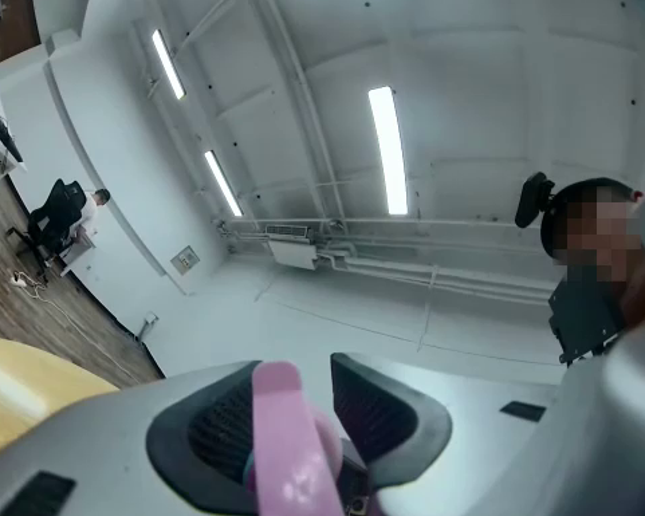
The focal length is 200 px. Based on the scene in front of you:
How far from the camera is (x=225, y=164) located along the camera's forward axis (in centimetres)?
376.5

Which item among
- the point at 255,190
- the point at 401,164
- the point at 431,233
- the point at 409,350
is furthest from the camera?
the point at 255,190

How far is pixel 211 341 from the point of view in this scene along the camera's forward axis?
3494 mm

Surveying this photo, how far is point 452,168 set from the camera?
8.322 ft

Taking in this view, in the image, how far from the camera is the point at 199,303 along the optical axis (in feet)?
14.703

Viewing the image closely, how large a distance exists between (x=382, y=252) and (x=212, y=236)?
15.006 ft

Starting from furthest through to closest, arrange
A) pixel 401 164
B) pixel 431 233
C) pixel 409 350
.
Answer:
pixel 431 233 > pixel 409 350 > pixel 401 164

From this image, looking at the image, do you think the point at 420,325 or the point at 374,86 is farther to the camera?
the point at 420,325

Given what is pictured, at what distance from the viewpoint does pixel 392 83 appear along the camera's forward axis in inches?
83.68

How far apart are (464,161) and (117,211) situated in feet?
21.271

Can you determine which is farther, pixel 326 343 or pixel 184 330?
pixel 184 330

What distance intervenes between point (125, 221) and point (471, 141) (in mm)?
6500

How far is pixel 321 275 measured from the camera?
426.5 cm

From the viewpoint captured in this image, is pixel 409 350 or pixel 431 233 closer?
pixel 409 350

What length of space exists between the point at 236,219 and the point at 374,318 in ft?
12.588

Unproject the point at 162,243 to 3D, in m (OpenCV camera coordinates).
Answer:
(-3.903, -0.354, 4.053)

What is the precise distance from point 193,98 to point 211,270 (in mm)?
4462

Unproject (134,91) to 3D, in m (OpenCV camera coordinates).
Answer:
(-4.209, -3.923, 2.613)

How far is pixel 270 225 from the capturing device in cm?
404.0

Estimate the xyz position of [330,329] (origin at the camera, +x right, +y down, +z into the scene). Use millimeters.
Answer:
(145, 1161, 3215)

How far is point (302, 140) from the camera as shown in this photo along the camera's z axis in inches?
116.70

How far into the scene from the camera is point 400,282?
358.7 cm

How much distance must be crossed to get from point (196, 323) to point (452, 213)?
18.075 feet
